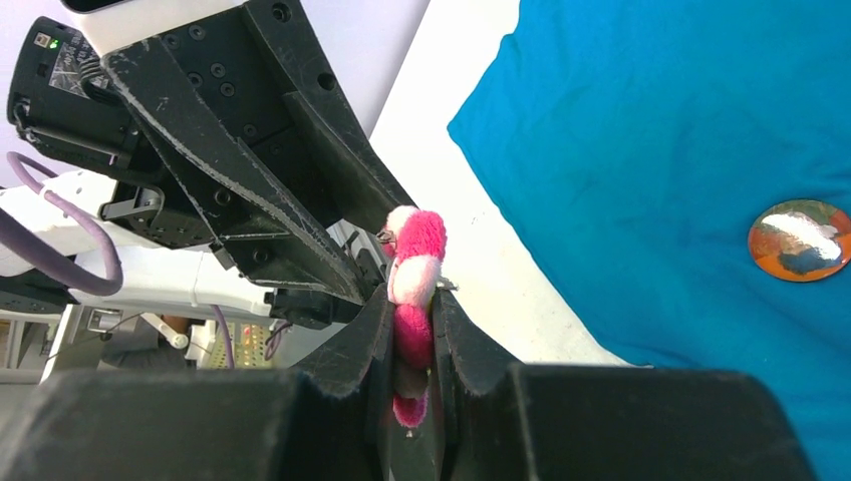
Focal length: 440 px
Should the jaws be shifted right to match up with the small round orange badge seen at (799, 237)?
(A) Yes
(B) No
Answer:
A
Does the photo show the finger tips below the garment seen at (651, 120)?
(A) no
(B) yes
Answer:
B
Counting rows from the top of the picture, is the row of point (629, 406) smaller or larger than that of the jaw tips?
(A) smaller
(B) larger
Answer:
B
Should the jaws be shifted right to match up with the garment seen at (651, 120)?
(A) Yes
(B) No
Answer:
A
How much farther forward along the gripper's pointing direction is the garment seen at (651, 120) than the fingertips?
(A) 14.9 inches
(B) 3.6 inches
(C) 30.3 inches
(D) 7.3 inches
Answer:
D
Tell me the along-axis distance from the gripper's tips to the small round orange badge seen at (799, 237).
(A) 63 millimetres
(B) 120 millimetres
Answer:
A
